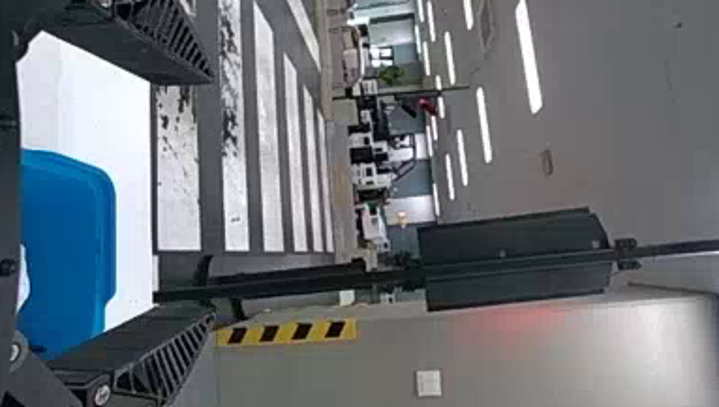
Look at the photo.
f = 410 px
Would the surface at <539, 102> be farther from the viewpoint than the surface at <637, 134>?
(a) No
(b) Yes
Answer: (b) Yes
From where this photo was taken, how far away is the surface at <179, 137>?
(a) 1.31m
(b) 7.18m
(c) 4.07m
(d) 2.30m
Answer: (d) 2.30m
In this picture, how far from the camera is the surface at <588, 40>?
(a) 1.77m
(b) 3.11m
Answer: (b) 3.11m
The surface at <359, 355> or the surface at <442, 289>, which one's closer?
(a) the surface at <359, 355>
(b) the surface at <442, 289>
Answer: (b) the surface at <442, 289>
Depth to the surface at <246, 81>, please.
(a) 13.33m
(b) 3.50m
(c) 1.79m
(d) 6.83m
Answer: (b) 3.50m
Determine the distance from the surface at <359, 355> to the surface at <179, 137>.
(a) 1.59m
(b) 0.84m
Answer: (a) 1.59m
